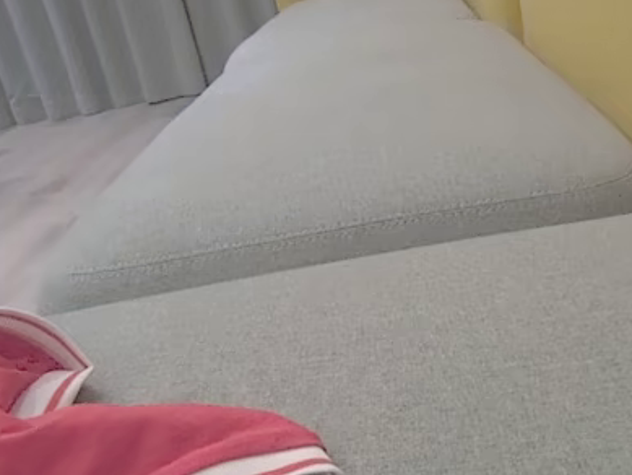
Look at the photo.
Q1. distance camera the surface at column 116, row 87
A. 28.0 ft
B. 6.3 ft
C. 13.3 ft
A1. C

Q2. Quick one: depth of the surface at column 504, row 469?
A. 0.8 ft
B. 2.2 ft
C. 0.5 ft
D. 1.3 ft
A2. A

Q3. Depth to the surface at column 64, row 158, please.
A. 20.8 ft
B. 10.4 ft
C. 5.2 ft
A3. B

